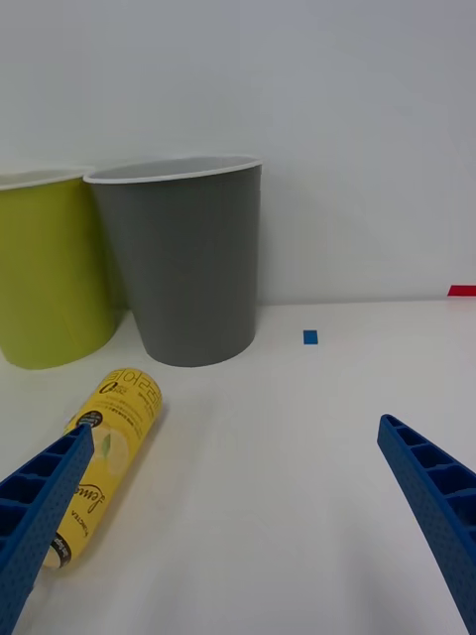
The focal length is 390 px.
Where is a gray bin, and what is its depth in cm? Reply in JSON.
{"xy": [187, 252], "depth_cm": 40.5}
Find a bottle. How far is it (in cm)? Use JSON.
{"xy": [119, 415], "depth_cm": 33.0}
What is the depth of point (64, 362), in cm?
51.7
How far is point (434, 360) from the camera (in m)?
0.463
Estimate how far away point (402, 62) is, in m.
0.470
